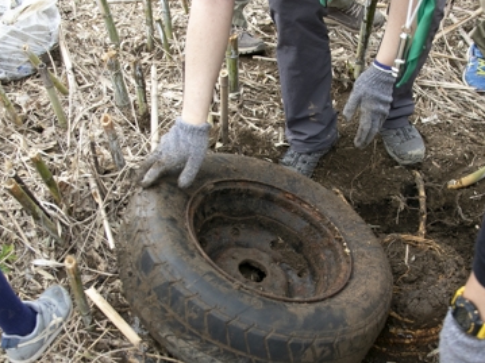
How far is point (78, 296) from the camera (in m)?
2.094
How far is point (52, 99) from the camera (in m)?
2.872
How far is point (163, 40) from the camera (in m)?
3.505
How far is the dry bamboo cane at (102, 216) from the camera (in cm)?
258.0
